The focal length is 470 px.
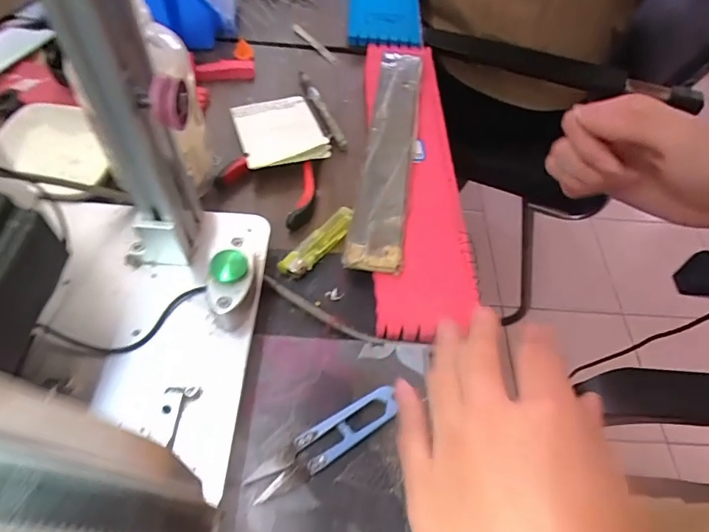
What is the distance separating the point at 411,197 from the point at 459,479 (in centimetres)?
25.9

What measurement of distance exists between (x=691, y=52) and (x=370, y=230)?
0.93 meters

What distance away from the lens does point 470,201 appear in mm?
1309

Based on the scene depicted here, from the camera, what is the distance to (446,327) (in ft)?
1.07

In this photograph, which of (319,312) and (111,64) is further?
(319,312)

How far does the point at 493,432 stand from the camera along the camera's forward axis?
17.6cm

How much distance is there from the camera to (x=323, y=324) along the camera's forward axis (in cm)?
33.0

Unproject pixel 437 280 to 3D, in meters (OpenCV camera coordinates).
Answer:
(0.062, 0.011, 0.351)

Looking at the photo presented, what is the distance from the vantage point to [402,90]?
467 mm

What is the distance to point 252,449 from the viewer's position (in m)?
0.28

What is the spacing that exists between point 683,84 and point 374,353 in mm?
568

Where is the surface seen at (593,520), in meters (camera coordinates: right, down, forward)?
(0.077, 0.081, 0.153)

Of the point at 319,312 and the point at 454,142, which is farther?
the point at 454,142

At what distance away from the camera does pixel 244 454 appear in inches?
11.09

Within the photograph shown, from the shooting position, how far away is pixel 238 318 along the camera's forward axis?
0.994 feet

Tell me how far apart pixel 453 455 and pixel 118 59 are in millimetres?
223

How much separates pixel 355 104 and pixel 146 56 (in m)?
0.27

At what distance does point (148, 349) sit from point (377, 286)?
6.29 inches

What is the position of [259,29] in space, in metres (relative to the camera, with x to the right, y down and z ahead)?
(-0.101, -0.250, 0.492)

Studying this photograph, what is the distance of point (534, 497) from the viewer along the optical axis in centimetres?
15.9

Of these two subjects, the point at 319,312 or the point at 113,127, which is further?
the point at 319,312

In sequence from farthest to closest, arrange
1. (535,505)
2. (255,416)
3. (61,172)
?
(61,172) → (255,416) → (535,505)

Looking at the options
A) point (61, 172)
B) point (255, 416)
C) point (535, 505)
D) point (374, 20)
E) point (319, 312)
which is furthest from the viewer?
point (374, 20)
